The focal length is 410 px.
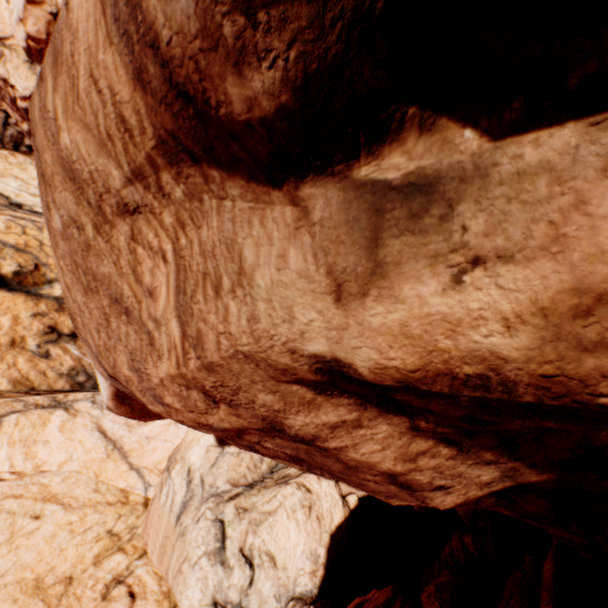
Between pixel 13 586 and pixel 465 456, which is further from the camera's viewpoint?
pixel 13 586

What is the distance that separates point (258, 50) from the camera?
2483 mm

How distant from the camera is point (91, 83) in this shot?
3.94 meters

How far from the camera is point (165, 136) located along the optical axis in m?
3.62

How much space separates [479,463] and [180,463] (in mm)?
13446

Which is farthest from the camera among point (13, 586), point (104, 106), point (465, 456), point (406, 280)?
point (13, 586)

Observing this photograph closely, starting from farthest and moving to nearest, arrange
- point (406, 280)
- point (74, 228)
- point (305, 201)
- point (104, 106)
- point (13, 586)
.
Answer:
point (13, 586) > point (74, 228) > point (104, 106) > point (305, 201) > point (406, 280)

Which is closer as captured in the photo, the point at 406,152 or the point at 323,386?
the point at 406,152

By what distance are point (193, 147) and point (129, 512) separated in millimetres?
18509

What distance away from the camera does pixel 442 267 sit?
2616 millimetres

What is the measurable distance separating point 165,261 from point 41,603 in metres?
16.2

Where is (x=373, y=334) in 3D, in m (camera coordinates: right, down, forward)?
(0.53, 0.23, 3.02)

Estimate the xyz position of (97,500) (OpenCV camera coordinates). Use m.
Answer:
(-8.79, 8.47, 17.63)

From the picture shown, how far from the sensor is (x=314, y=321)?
3.31 m

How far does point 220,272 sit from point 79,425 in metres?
18.9

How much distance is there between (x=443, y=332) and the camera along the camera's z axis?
8.76 feet

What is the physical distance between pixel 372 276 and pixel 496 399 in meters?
1.20

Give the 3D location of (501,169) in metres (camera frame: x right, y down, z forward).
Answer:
(1.18, -0.80, 2.43)

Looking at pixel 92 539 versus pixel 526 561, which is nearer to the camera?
pixel 526 561

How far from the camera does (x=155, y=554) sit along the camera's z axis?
14434mm

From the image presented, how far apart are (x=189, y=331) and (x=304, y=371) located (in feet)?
4.24

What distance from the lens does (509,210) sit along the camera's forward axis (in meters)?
2.35

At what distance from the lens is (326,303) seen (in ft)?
10.3
